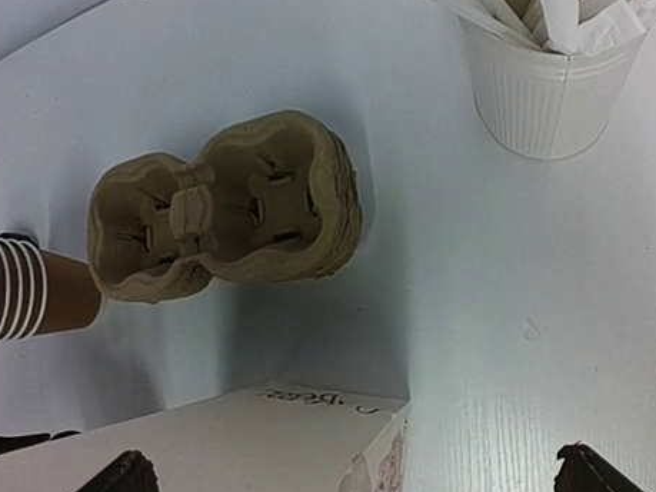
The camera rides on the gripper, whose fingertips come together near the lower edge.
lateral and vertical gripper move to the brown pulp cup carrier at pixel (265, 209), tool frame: 6 cm to the left, then 5 cm down.
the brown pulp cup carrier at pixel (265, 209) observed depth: 35 cm.
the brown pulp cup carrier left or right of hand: Left.
